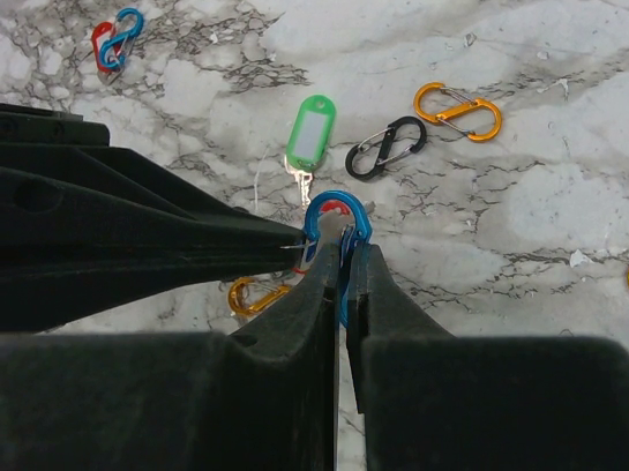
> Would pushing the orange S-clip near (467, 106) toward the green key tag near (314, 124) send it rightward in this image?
no
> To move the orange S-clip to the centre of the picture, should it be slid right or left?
left
